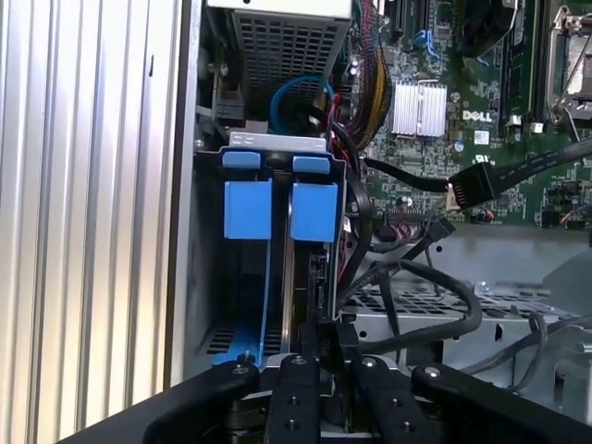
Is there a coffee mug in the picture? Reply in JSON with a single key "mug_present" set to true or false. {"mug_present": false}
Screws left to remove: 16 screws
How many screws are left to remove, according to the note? There are 16 screws left to remove.
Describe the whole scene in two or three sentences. The photo looks down into an opened Dell computer, with a green circuit board at the upper right and a drive bay with blue plastic parts near the middle. Black cables and a bundle of coloured wires run through the case, and a ridged metallic surface fills the left side. Dark gripper parts show along the bottom edge.
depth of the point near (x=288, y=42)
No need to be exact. Looking through the camera, the point near (x=288, y=42) is about 18 cm away.
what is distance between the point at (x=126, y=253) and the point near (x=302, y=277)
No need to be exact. The point at (x=126, y=253) and the point near (x=302, y=277) are 21 cm apart.
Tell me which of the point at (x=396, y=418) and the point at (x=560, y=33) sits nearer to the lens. Checking the point at (x=396, y=418) against the point at (x=560, y=33), the one with less depth is the point at (x=396, y=418).
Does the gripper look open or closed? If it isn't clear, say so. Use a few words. It looks closed, or nearly so.
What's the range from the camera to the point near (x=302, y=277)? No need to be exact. The depth of the point near (x=302, y=277) is 17 cm.
